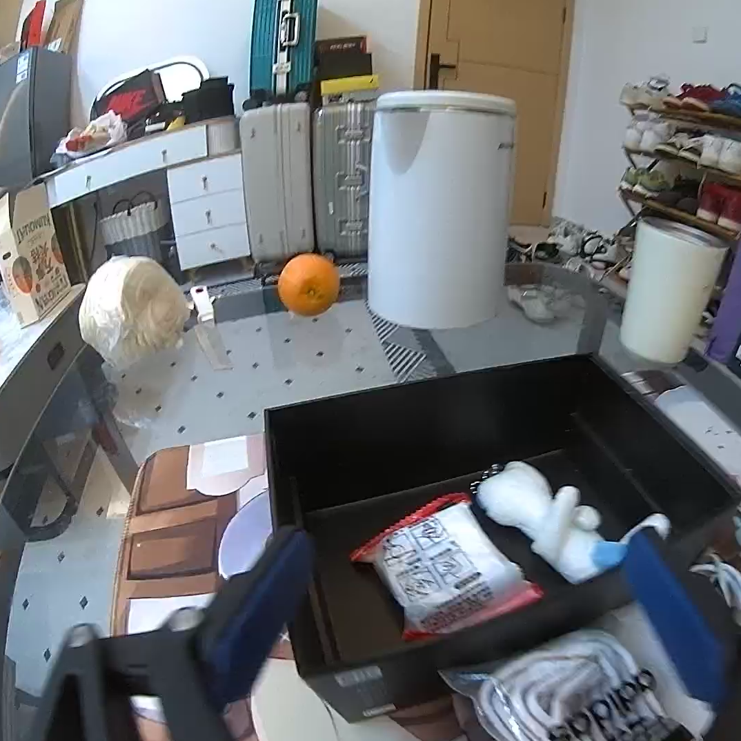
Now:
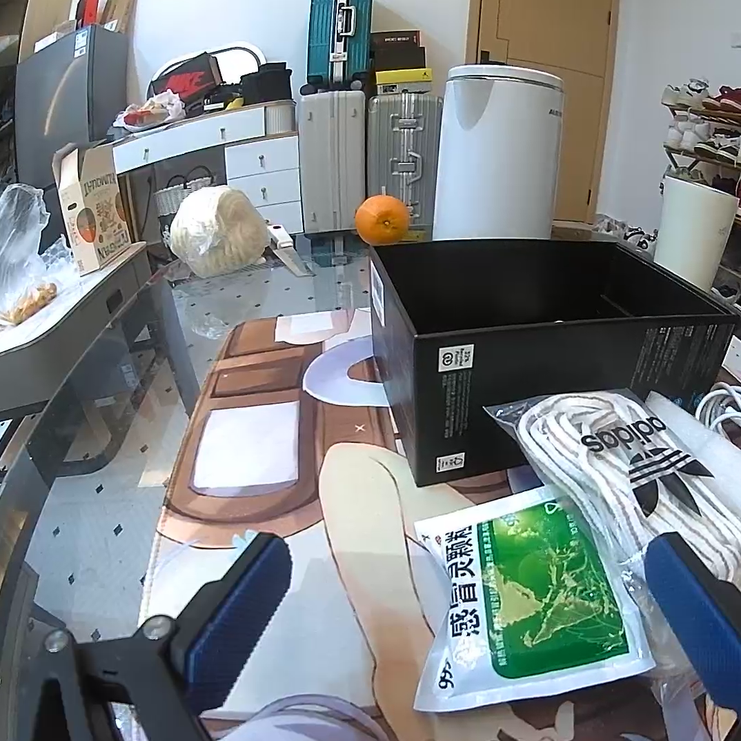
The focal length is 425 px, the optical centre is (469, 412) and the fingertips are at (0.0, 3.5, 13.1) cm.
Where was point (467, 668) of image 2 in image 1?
out of view
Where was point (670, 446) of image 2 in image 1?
[654, 712]
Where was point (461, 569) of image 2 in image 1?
out of view
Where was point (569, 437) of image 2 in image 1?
[535, 721]
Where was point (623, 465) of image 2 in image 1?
out of view
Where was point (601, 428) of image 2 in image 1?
[575, 706]
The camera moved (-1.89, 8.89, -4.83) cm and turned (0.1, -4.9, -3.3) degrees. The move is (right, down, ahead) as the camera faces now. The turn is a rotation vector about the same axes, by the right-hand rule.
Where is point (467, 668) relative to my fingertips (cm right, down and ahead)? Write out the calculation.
Same point in image 1: out of view, so can't triangulate
Depth by eye ~ 11.1 cm
Right of the camera ~ -0.1 cm
Down from the camera ~ 7.7 cm
Offset = (right, down, depth) - fingertips = (-0.1, 7.7, 11.1) - (0.0, 3.5, 13.1) = (-0.1, 4.2, -2.0) cm
Between the fingers? no
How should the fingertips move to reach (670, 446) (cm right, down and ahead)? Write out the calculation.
Same point in image 1: (654, 712)
Lens distortion: too large to triangulate
Depth by eye ~ 14.8 cm
Right of the camera ~ 7.6 cm
Down from the camera ~ 1.3 cm
Offset = (right, down, depth) - fingertips = (7.6, 1.3, 14.8) - (0.0, 3.5, 13.1) = (7.6, -2.2, 1.7) cm
Between the fingers? no
